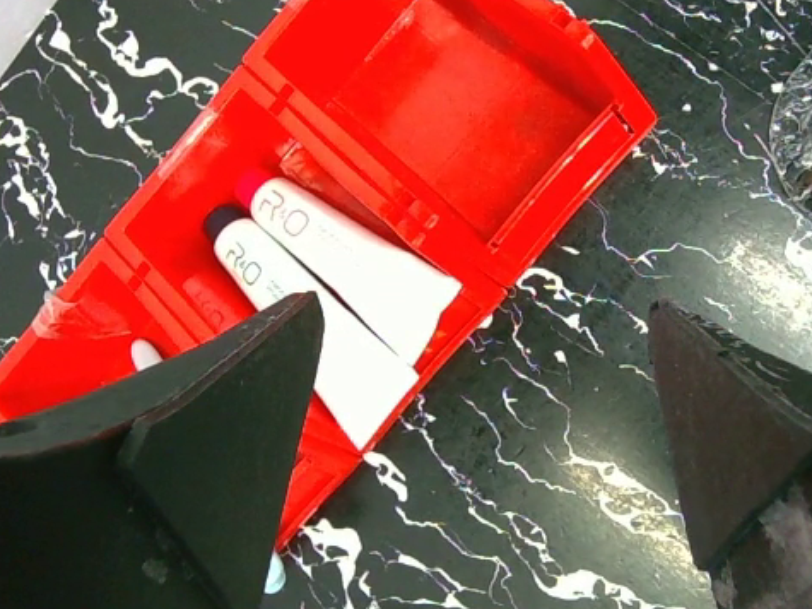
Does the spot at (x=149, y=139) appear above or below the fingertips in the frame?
Above

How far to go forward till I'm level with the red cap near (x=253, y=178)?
20 centimeters

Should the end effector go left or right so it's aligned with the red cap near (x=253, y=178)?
Left

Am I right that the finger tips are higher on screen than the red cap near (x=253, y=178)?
No

